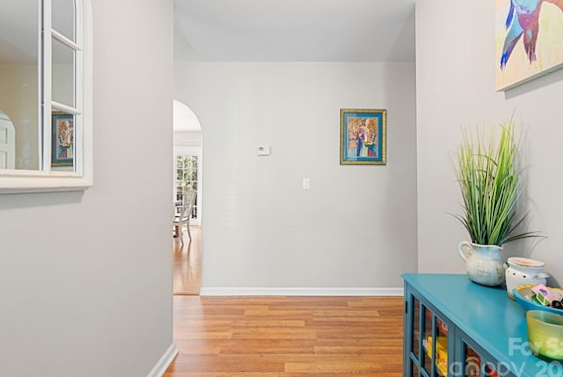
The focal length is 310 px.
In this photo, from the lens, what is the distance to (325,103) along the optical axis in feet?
10.8

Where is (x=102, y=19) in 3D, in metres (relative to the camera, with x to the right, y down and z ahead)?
(-0.78, -0.74, 1.39)

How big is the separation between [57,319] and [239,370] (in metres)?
1.23

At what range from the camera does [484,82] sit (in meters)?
1.36

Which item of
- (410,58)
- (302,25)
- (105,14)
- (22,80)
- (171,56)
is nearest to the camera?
(22,80)

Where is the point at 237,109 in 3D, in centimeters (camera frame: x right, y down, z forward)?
(-46, -84, 332)

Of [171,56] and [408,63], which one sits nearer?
[171,56]

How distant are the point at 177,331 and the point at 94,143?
1.80m

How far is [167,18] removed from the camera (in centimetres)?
209

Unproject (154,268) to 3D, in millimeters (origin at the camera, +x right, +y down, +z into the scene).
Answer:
(-761, 483, 1916)

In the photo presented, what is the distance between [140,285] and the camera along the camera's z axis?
1.75 meters

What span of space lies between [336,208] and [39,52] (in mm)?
2745

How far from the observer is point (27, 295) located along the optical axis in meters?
1.01

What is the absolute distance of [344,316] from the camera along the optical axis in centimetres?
279

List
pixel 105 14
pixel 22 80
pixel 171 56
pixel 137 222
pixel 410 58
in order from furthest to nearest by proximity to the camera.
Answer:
pixel 410 58
pixel 171 56
pixel 137 222
pixel 105 14
pixel 22 80

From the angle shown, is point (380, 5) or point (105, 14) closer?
point (105, 14)

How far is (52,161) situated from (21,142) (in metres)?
0.14

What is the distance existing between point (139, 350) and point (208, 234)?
1.69 m

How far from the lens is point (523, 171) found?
3.69ft

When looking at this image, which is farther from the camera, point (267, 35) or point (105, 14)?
point (267, 35)

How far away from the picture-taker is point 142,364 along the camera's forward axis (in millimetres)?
1759

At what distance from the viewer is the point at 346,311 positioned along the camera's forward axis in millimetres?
2897

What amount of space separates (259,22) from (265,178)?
1.49m
